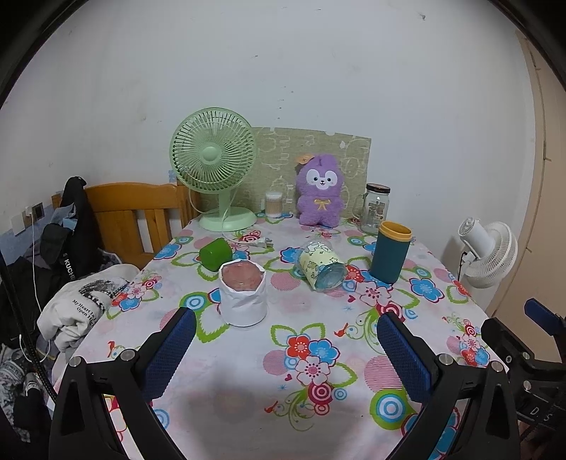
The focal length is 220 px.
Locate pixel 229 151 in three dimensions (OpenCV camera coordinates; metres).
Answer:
(-0.131, -0.224, 0.464)

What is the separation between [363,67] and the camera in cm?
50.5

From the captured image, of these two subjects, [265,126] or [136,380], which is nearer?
[136,380]

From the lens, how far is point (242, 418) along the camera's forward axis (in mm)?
170

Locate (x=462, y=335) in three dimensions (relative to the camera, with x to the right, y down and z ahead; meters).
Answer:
(0.302, 0.151, 0.256)

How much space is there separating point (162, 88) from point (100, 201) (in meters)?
0.538

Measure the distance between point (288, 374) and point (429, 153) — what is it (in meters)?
0.833

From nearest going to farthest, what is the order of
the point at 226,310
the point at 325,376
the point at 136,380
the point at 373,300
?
the point at 136,380, the point at 325,376, the point at 226,310, the point at 373,300

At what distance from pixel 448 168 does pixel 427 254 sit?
0.431 meters

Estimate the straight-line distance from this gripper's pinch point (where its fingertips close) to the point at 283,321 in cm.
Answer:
19.2

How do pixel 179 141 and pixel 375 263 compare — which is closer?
pixel 375 263

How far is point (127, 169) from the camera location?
662 mm

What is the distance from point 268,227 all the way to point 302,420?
518 millimetres

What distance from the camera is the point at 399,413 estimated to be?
166mm

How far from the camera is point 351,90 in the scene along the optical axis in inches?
21.64

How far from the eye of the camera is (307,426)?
0.165 metres

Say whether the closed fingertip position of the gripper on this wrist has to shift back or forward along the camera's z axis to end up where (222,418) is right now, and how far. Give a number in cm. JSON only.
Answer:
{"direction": "forward", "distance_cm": 3.6}

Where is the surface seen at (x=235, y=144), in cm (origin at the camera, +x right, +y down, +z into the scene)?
(-11.8, -24.2, 46.3)

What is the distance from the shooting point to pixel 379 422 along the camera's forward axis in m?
0.161

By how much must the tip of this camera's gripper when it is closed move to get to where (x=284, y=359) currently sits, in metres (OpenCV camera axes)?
(0.000, 0.106, 0.117)

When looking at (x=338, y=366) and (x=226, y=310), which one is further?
(x=226, y=310)

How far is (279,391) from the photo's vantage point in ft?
0.674

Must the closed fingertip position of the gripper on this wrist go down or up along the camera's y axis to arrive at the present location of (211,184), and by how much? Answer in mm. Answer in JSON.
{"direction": "up", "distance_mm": 190}

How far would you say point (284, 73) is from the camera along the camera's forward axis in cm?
53.2

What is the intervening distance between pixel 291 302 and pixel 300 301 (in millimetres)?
15

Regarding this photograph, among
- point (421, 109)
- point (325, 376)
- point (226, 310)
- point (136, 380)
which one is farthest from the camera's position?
point (421, 109)

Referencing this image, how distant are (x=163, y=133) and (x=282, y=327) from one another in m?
0.747
